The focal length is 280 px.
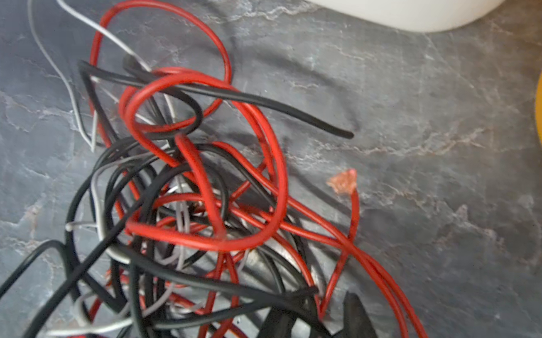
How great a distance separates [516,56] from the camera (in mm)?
100

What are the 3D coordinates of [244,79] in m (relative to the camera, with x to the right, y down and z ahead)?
(-0.013, -0.045, 0.149)

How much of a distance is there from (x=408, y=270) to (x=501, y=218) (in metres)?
0.044

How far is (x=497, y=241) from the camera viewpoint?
0.105 meters

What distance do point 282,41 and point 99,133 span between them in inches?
4.77

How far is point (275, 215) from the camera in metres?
0.089

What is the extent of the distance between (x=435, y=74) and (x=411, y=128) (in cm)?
2.5

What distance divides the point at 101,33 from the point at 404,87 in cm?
16.9

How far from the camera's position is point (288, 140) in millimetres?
140

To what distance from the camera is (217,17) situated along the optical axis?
0.156 metres

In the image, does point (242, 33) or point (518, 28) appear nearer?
point (518, 28)

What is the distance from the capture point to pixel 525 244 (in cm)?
10.1

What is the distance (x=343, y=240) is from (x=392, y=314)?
3.8 cm

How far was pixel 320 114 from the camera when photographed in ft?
0.439

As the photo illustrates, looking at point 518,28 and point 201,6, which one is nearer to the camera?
point 518,28

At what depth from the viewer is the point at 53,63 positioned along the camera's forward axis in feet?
0.661

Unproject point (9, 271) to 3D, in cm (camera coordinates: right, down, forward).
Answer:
(-16.4, 6.0, 21.4)

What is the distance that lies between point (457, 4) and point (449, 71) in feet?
0.119

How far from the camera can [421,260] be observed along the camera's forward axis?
0.383 feet

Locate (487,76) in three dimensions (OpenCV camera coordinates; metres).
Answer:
(0.093, -0.037, 0.105)
